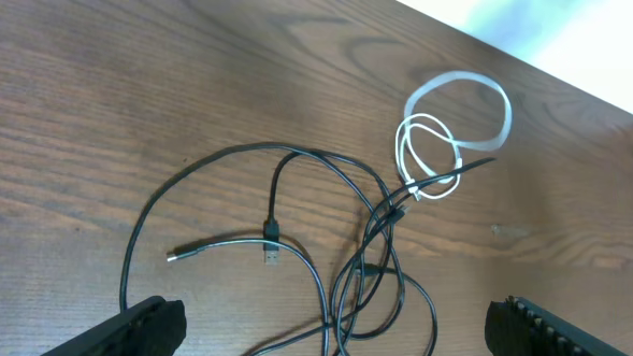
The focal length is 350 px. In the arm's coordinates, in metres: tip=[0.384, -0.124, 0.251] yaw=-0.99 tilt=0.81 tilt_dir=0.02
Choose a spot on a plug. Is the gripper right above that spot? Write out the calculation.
Plug: at (272, 229)
Going straight down, the gripper lands at: (197, 281)
Offset right in the picture ≈ 0.067 m
Offset up in the picture ≈ 0.051 m
Picture right, in the arm's axes = (cos(yaw), sin(yaw)) = (cos(-0.99), sin(-0.99)) = (0.549, -0.836)
Picture up, in the arm's axes = (-sin(yaw), cos(yaw)) = (0.836, 0.549)
Move = offset right × picture right + offset up × picture up = 0.067 × (0.549, -0.836) + 0.051 × (0.836, 0.549) = (0.079, -0.028) m
Target = tip + move = (0.384, -0.124) + (0.079, -0.028) = (0.463, -0.152) m
Distance to move = √(0.079² + (-0.028)²) = 0.084 m
Lined up (within 0.02 m)? 0.084 ≥ 0.02, so no
